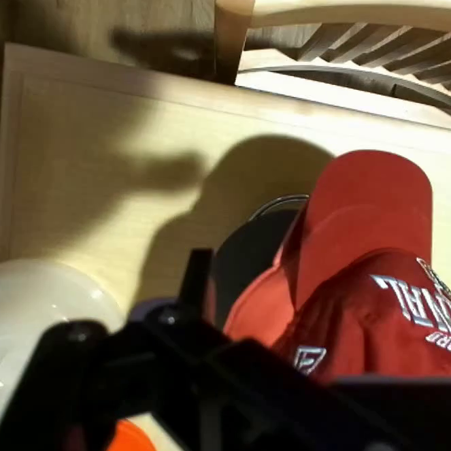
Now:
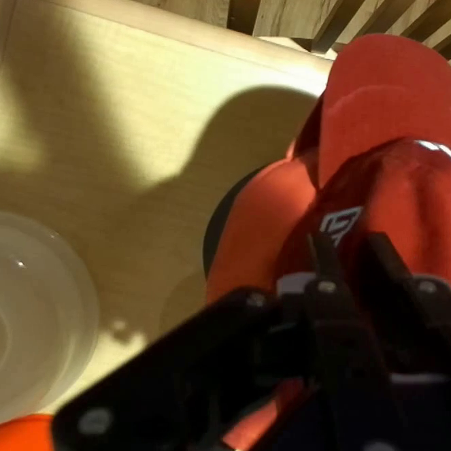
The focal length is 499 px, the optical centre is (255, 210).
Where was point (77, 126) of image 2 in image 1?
[91, 184]
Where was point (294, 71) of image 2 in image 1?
[278, 117]
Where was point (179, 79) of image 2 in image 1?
[176, 136]
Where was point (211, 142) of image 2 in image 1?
[209, 187]
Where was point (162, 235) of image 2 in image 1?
[175, 268]
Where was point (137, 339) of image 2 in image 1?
hidden
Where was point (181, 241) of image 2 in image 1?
hidden
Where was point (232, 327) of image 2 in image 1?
on the gripper
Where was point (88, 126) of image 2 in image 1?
[100, 183]
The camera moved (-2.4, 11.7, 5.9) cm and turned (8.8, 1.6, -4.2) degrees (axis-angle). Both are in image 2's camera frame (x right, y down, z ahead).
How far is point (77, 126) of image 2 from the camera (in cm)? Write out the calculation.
Same point in image 1: (91, 184)
Lens distortion: small
Corrected for the turn = (91, 184) rotated by (-8.8, -1.6, 4.2) degrees = (75, 248)
Disparity in y = 248 - 126 = 122 px
Pixels from centre = 248 - 210 = 38 px
Depth = (focal length · move down - pixels from centre · move ahead) / disparity = (499 · 11.7 - 38 · 5.9) / 122 = (5838.3 - 224.2) / 122 = 5614.1 / 122 = 46.0 cm
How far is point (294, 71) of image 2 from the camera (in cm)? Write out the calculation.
Same point in image 1: (278, 117)
Lens distortion: small
Corrected for the turn = (278, 117) rotated by (-8.8, -1.6, 4.2) degrees = (268, 196)
Disparity in y = 196 - 71 = 125 px
Pixels from centre = 196 - 210 = -14 px
Depth = (focal length · move down - pixels from centre · move ahead) / disparity = (499 · 11.7 - (-14) · 5.9) / 125 = (5838.3 - (-82.6)) / 125 = 5920.9 / 125 = 47.4 cm
